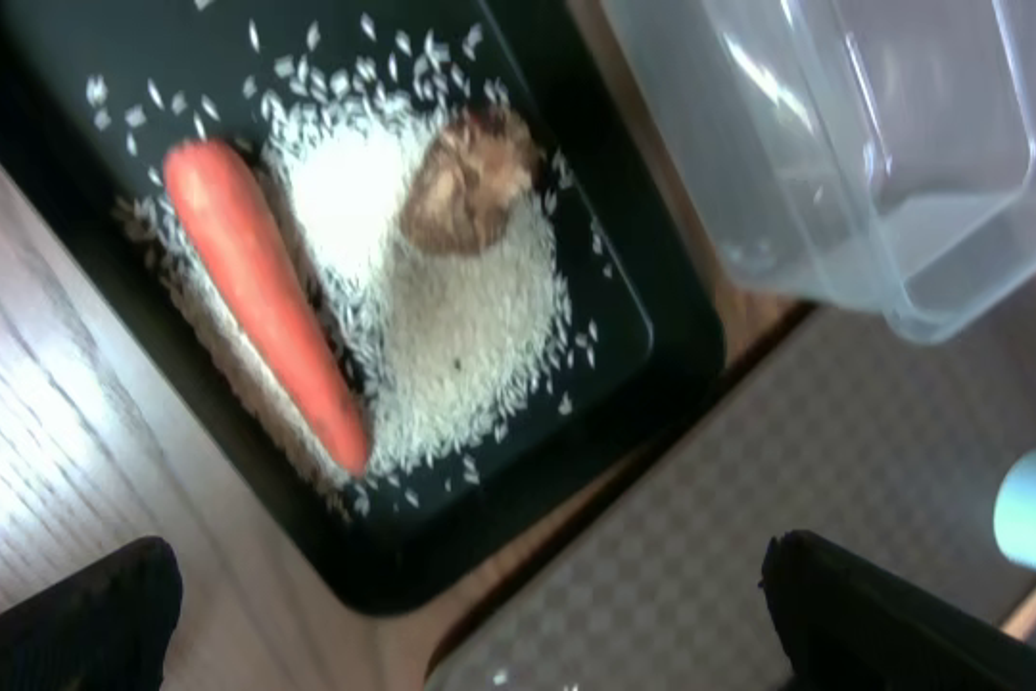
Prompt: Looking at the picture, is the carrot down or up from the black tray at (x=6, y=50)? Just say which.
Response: Down

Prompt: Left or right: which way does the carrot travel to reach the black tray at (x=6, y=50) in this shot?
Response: Left

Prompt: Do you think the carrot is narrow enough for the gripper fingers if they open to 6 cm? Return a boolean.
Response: True

